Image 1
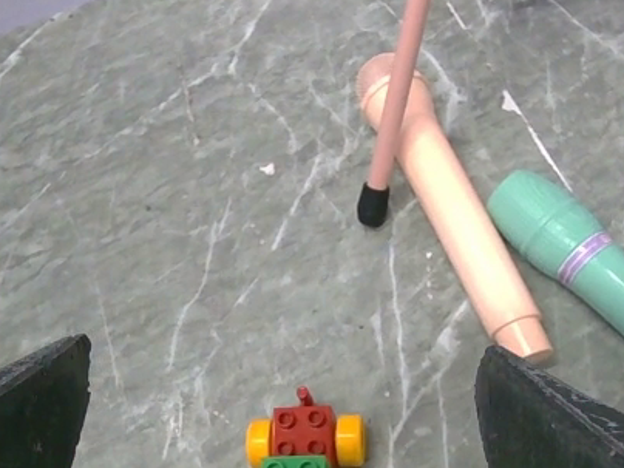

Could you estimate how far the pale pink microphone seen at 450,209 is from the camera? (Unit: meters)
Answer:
0.402 m
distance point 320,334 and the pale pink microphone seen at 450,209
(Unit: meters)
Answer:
0.109 m
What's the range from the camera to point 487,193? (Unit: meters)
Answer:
0.441 m
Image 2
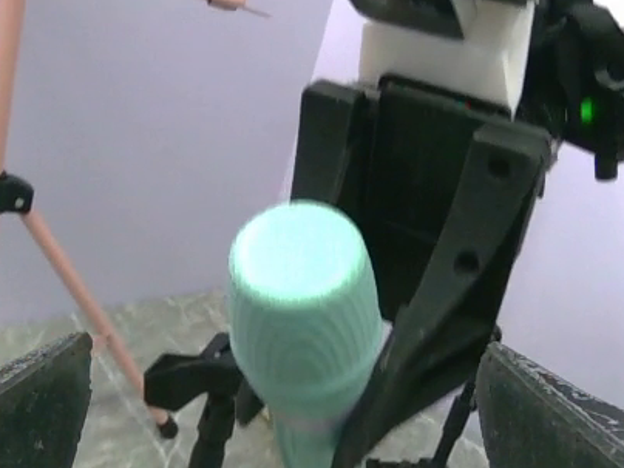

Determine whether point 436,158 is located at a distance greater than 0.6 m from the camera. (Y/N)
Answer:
N
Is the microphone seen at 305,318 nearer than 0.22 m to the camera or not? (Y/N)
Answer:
Y
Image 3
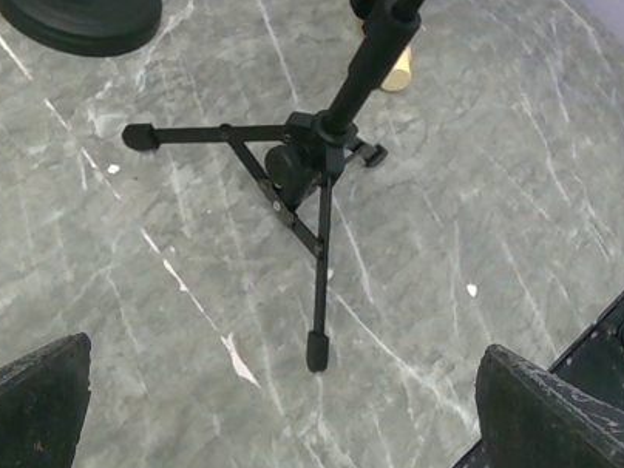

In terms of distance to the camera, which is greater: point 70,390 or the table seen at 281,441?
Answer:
The table seen at 281,441
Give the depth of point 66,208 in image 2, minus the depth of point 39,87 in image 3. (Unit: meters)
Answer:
0.428 m
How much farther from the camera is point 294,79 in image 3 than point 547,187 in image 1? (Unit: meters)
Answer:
0.112 m
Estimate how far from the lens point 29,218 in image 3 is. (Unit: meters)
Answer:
0.356 m
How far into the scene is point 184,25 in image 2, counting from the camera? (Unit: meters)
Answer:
0.864 m
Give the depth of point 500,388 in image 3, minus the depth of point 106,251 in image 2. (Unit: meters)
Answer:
-0.775 m
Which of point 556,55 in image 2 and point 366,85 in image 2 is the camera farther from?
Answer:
Point 556,55 in image 2
